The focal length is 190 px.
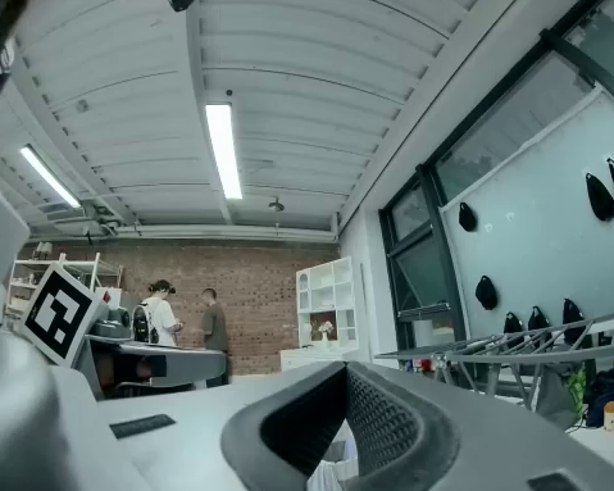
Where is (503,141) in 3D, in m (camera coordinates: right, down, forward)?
(1.379, -0.833, 0.919)

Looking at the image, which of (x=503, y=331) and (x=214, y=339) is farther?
(x=214, y=339)

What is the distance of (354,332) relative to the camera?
7.661 feet

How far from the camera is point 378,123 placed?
1.761m

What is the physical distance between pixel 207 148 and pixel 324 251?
8.079 feet

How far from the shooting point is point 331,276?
2635 mm

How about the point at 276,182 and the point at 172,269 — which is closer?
the point at 276,182

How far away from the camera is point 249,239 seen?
336.7 cm

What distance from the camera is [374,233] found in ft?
8.278

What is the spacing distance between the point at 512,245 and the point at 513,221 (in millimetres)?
170

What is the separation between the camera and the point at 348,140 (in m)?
1.997

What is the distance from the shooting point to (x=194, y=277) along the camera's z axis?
3122mm

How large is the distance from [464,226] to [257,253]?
9.996ft

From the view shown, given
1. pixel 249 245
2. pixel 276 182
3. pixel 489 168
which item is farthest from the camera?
pixel 249 245

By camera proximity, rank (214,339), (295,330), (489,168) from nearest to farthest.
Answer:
(489,168)
(214,339)
(295,330)

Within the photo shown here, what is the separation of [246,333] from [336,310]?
1.519 m

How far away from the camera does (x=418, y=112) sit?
1373 millimetres

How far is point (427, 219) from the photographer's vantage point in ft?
6.044

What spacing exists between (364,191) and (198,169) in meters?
2.190

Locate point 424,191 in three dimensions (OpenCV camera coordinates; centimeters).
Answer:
(115.0, -56.9, 170.3)

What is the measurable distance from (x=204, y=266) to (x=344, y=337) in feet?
8.318

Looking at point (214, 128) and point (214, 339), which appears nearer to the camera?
point (214, 128)

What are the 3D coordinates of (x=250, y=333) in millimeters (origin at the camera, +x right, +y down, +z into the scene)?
(-920, 1355, 2883)
